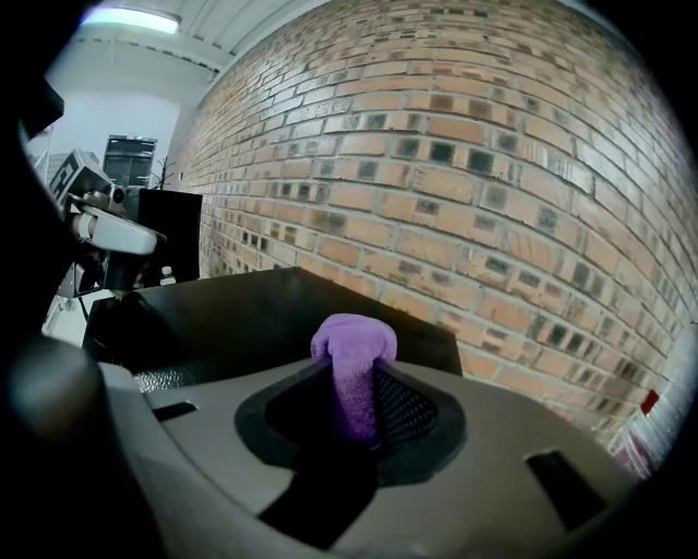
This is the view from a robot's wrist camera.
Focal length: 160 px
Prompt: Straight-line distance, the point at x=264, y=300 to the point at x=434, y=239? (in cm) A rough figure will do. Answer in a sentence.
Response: It's about 31 cm.

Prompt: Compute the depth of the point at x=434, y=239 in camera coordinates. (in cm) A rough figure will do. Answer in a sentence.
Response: The depth is 28 cm.

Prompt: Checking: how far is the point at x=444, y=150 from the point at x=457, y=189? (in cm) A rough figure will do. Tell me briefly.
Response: Somewhere around 8 cm.

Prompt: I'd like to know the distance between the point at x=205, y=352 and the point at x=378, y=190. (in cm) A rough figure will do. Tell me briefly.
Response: Looks like 37 cm.

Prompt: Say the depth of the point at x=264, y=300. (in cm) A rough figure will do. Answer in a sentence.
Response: That's 23 cm.

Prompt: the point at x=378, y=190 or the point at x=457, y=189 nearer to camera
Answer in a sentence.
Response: It looks like the point at x=457, y=189 is nearer.

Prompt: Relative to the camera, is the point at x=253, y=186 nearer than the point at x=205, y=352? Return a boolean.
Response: False

